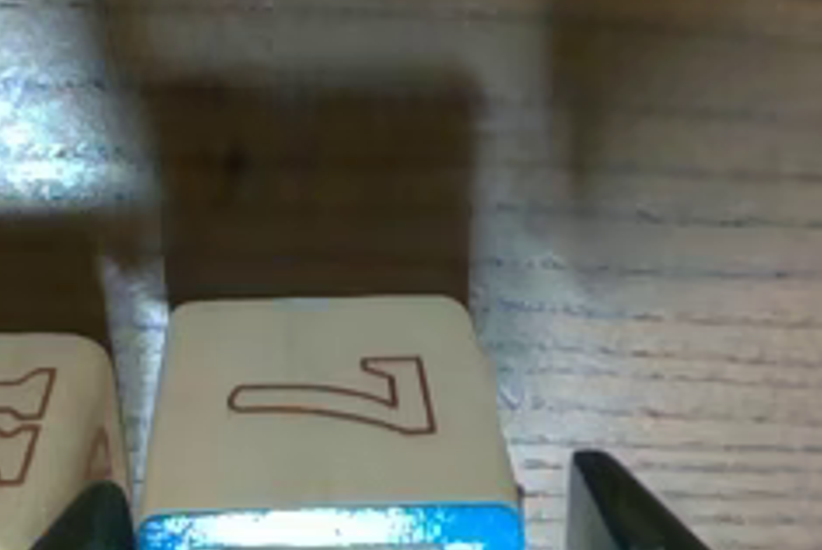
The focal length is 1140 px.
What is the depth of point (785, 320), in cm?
11.7
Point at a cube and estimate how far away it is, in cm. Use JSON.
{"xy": [334, 513], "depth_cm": 8.6}
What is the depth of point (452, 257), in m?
0.112
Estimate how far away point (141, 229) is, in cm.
11.0
